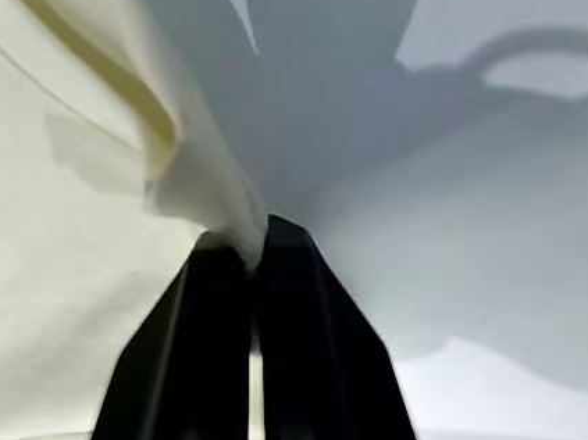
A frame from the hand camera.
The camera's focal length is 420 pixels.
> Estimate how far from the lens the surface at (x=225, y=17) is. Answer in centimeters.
approx. 10 centimeters
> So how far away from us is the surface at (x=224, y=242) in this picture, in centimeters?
approx. 8 centimeters
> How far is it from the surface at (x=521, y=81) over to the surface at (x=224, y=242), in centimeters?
approx. 7 centimeters
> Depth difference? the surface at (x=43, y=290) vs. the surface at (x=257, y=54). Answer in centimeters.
approx. 2 centimeters
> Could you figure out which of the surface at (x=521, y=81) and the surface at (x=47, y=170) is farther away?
the surface at (x=47, y=170)
